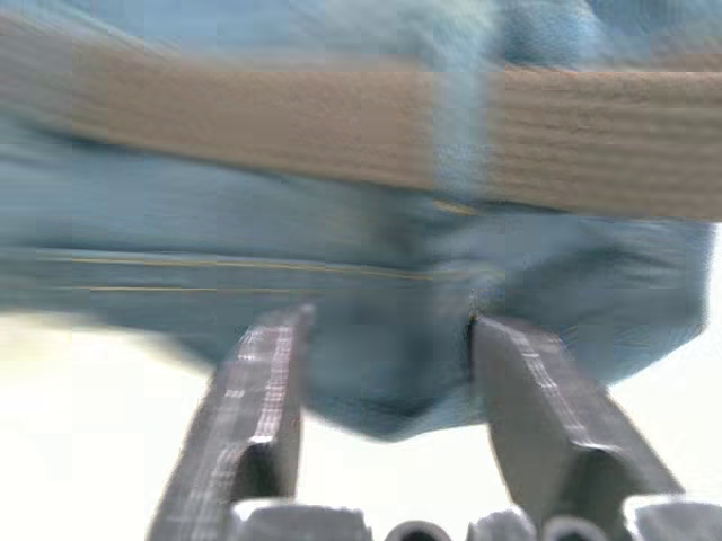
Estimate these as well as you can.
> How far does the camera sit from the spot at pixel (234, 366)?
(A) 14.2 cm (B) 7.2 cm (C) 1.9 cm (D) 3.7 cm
B
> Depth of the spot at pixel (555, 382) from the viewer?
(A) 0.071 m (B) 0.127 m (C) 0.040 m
A
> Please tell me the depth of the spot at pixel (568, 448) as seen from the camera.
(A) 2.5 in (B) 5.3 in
A
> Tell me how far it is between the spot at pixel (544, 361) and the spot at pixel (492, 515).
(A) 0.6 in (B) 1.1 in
B
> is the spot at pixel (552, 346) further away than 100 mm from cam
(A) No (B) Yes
A
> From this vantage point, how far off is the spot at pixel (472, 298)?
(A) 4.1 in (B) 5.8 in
A
